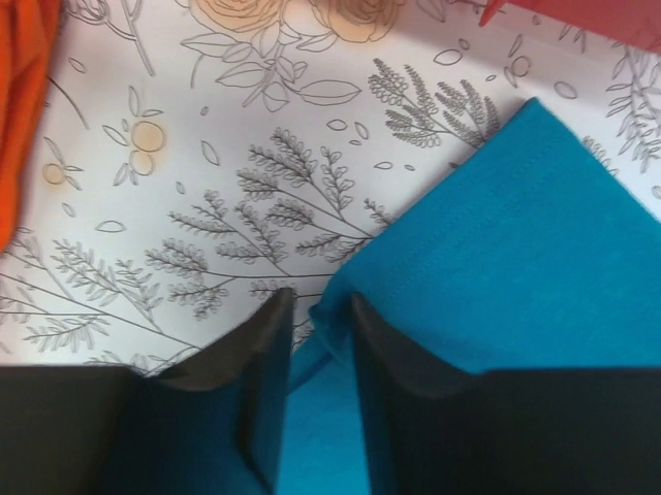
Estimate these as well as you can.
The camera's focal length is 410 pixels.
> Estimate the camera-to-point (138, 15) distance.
13.9 cm
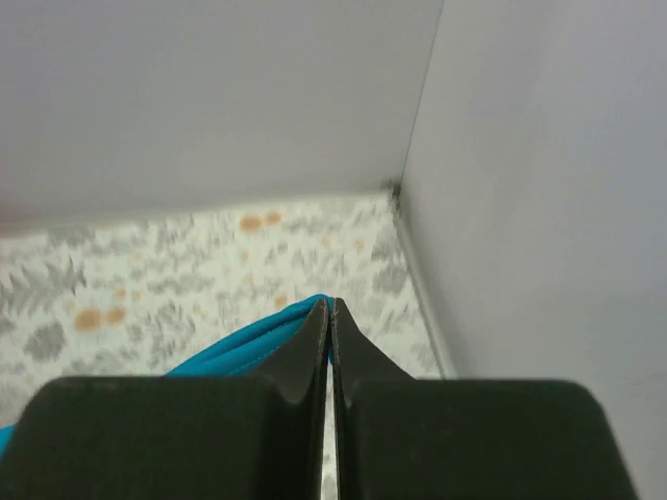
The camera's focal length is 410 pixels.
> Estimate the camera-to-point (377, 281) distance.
74.6 cm
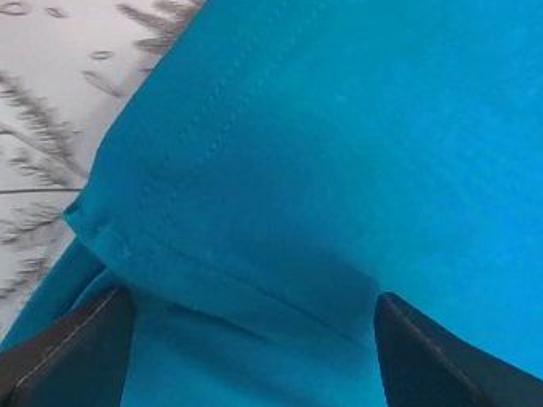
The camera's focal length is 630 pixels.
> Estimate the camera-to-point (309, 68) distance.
14.3 cm
